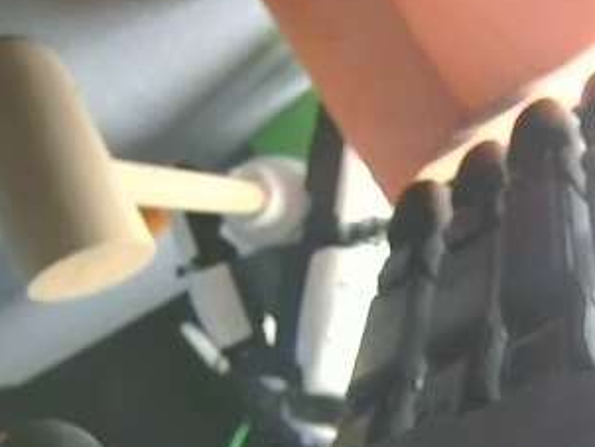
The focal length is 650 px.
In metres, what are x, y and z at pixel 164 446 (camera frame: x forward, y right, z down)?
(0.812, -0.163, 0.275)

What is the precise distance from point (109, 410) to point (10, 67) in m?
0.67

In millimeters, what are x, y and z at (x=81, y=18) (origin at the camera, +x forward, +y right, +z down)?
(240, -68, -66)

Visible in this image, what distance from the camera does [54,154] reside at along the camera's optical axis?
215 mm

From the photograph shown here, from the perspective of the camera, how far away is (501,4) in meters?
0.16

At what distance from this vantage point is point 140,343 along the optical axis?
2.734 feet

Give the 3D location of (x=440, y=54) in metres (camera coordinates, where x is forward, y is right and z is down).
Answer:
(0.160, 0.035, -0.041)

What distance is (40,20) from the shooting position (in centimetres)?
23.0

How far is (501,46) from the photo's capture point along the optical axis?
0.16 meters

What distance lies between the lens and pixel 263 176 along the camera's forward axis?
334mm

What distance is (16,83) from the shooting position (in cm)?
22.2

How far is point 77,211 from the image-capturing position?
0.21 meters

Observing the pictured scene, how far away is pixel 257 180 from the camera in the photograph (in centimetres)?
33.2
